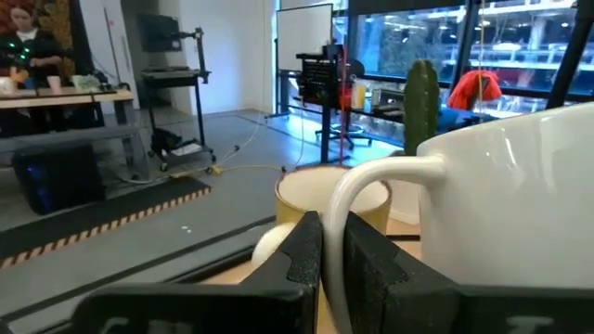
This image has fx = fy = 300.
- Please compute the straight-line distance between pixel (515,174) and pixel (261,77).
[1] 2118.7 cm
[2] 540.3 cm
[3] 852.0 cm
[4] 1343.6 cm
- [2] 540.3 cm
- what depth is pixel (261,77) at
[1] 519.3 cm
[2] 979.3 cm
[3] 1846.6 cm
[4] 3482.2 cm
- [1] 519.3 cm
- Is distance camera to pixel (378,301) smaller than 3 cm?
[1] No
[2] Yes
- [1] No
